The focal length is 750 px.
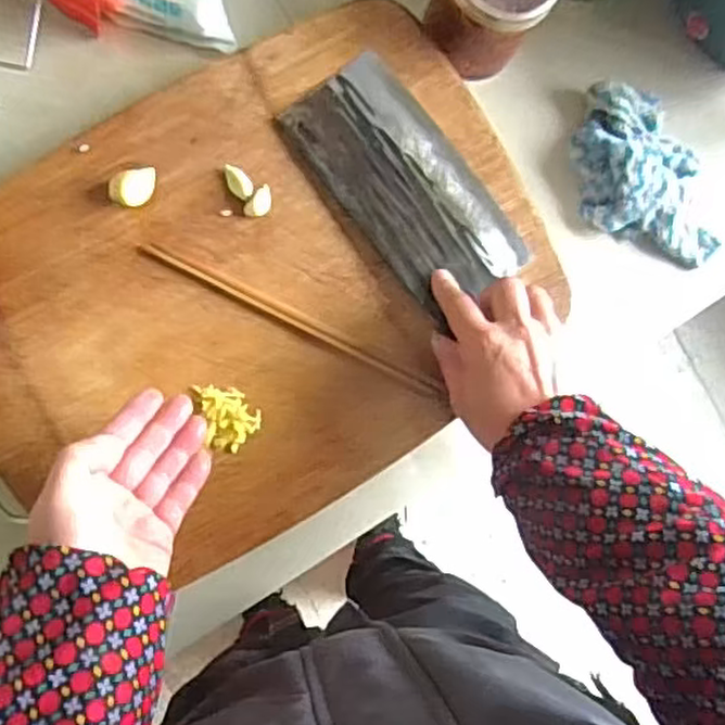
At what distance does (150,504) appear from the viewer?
0.462 m

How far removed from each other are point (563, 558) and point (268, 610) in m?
0.894

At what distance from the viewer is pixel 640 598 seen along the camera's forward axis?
14.89 inches

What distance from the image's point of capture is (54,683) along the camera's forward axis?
1.107ft

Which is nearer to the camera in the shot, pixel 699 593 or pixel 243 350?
pixel 699 593

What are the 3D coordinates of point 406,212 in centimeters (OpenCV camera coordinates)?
(3.3, -10.6, 57.1)

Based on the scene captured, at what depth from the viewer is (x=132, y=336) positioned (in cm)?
53.6

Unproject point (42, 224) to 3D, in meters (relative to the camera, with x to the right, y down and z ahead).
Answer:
(-0.219, -0.091, 0.532)

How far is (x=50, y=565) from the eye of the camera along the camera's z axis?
37.0 centimetres

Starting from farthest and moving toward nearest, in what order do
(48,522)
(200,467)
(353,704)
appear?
1. (200,467)
2. (48,522)
3. (353,704)

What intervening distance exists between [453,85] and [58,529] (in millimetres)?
426

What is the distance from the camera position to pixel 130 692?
1.163 feet

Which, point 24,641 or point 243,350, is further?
point 243,350

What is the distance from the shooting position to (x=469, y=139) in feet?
1.942

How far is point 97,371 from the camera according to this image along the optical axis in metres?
0.529

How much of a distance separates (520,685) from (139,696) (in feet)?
0.632

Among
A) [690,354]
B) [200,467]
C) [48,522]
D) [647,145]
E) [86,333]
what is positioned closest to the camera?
[48,522]

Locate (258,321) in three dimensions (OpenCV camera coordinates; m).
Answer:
(-0.074, -0.026, 0.547)

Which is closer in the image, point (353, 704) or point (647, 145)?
point (353, 704)

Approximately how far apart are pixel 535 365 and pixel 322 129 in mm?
235

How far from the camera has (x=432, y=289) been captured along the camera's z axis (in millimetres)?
555

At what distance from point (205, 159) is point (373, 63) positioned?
5.72 inches

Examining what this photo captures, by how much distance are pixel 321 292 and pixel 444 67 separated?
0.642ft
